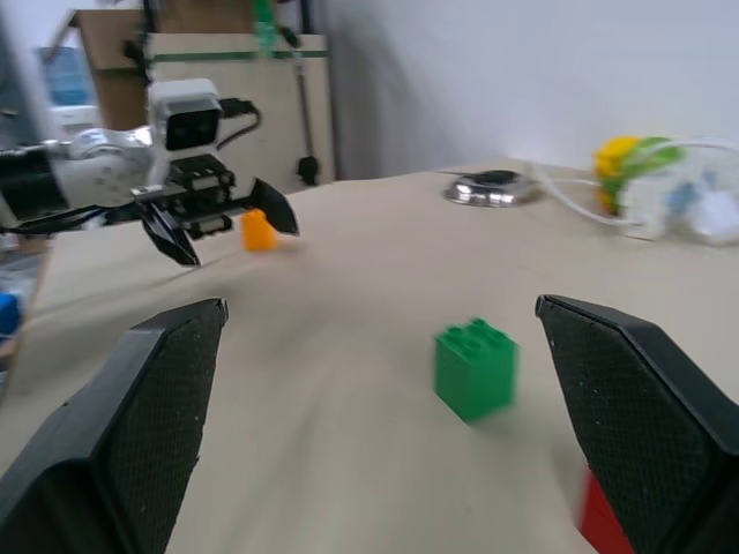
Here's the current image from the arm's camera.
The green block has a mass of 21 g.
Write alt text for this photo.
A robot gripper's view of a pale tabletop with toy blocks and another robot arm.

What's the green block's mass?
The green block has a mass of 21 g.

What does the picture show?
Two dark gripper fingers frame a light table holding a green block, part of a red object, a small orange object near another robot arm, and some clutter by the wall.

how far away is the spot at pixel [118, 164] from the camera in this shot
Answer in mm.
In this image, the depth of the spot at pixel [118, 164] is roughly 367 mm.

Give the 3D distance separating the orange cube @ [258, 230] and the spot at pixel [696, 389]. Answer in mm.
Going straight from the orange cube @ [258, 230] to the spot at pixel [696, 389] covers 453 mm.

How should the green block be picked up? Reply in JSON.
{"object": "green block", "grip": "close the jaws on two opposite sides", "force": "gentle but firm", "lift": "straight up"}

